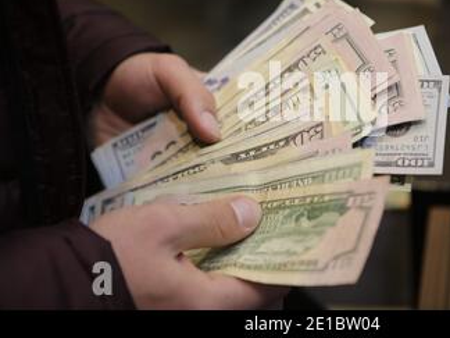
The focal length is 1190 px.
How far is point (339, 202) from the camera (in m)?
0.754
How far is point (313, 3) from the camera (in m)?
0.876
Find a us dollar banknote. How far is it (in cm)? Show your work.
Pixel: (306, 235)
Opposite edges: (202, 269), (382, 210)
Size in the image = √((382 − 202)² + (269 − 210)²) = 189 px
Actual size ≈ 11.9 cm
Distance = focal length × actual size ÷ size in the image = 1190 × 11.9 ÷ 189 = 74.9 cm
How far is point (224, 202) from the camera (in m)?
0.778
